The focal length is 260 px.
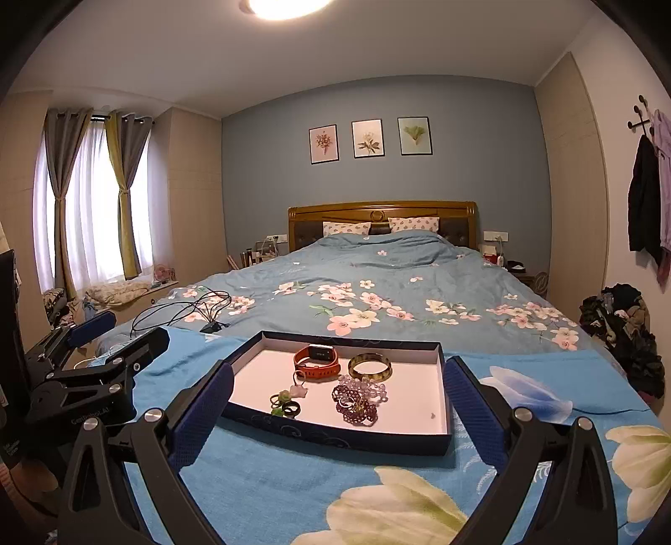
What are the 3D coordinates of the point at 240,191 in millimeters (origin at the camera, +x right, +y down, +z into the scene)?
(-1130, -1155, 2705)

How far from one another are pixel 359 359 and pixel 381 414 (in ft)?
0.391

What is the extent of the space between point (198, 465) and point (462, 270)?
55.55 inches

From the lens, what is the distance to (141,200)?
2.057 metres

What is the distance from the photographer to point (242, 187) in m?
2.677

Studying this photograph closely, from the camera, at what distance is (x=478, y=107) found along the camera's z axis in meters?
1.716

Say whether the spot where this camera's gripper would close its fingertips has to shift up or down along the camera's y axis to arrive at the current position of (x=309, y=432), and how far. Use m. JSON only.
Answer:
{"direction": "down", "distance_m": 0.103}

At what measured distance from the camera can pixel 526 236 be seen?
192.7cm

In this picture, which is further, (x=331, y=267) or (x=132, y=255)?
(x=132, y=255)

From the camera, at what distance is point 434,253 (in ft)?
5.600

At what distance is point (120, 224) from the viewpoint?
5.889 feet

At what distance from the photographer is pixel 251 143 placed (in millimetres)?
2501

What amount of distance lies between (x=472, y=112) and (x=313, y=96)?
1.633 m

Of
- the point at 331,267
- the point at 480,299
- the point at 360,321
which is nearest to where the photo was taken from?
the point at 360,321

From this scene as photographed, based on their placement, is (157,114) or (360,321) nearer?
(360,321)

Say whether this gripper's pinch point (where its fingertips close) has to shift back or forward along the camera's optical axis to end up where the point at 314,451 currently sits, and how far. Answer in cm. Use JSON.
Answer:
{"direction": "forward", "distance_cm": 9.0}

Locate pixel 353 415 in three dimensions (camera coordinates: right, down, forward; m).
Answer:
(0.019, 0.141, 0.267)

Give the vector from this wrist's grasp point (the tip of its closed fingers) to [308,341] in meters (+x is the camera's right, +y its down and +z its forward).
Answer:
(-0.048, 0.046, 0.283)

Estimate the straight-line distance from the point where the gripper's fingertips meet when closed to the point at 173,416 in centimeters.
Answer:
8.5

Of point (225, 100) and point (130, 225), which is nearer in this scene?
point (130, 225)

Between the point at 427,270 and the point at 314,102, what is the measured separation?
217.6 centimetres

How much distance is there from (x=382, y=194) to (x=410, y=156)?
0.469m

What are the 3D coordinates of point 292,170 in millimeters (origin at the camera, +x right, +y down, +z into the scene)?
(-467, -1254, 2455)

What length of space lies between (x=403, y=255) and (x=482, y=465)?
1.655 meters

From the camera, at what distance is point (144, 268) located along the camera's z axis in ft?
7.231

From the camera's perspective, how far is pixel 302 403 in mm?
292

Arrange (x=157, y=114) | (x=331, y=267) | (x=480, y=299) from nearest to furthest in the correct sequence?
(x=480, y=299), (x=331, y=267), (x=157, y=114)
